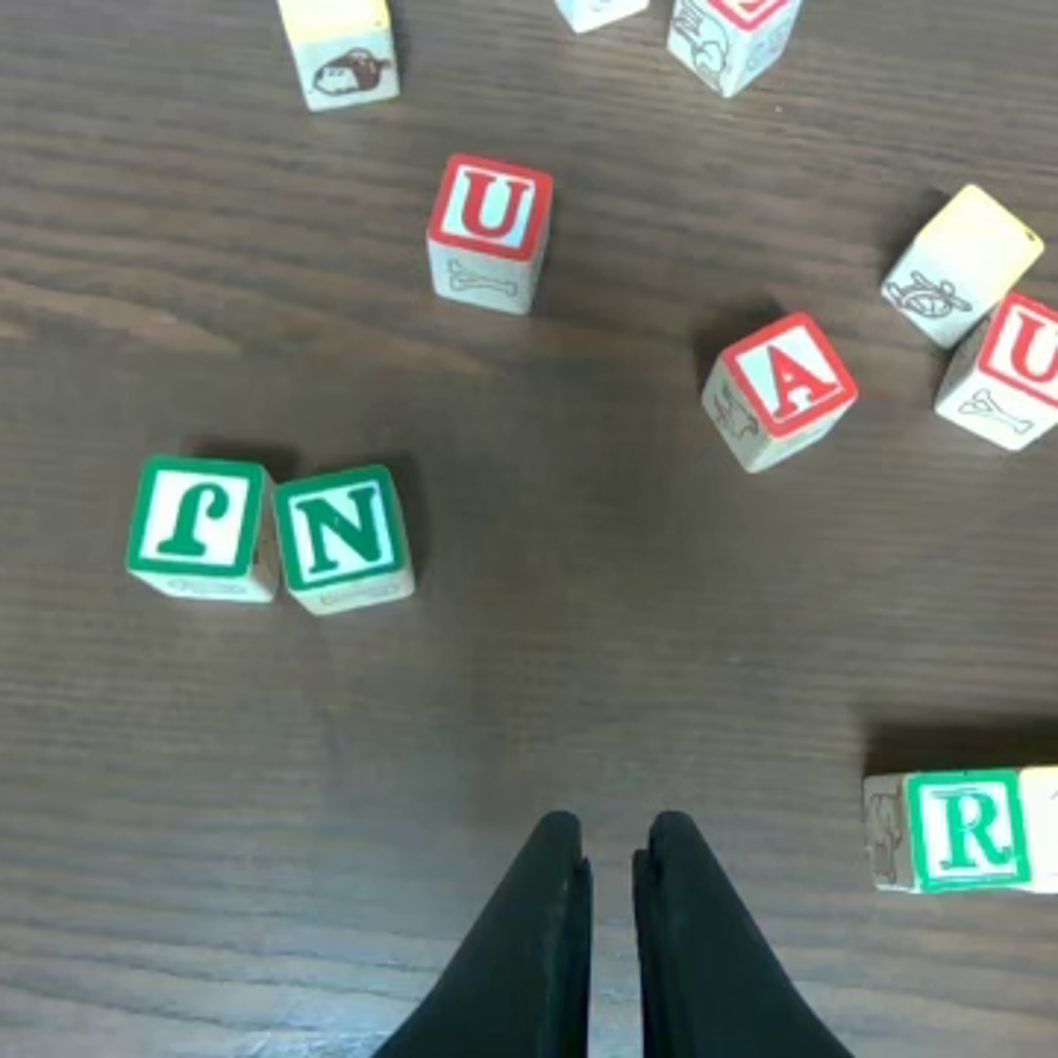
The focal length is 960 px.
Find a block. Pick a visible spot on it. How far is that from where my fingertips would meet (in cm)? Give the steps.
Where the fingertips would meet: pixel (597, 868), depth ≈ 9.5 cm
Block: pixel (974, 251), depth ≈ 27.5 cm
Forward = object depth - fingertip depth = 27.5 - 9.5 = 18.0 cm
Right of the fingertips ≈ 10.7 cm
Down from the fingertips ≈ -11.4 cm
Total distance = sqrt(forward^2 + right^2 + down^2) = sqrt(18.0^2 + 10.7^2 + (-11.4)^2) = 23.8 cm
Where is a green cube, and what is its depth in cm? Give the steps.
Position in the image: (342, 512)
Edges: (282, 554), (403, 528)
Size in pixels = sqrt((403 - 282)^2 + (554 - 528)^2) = 124 px
Physical size ≈ 3.0 cm
Depth = focal length * physical size / size in pixels = 960 * 3.0 / 124 = 23.2 cm
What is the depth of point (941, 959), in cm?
25.3
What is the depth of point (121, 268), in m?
0.28
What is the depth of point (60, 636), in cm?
25.3
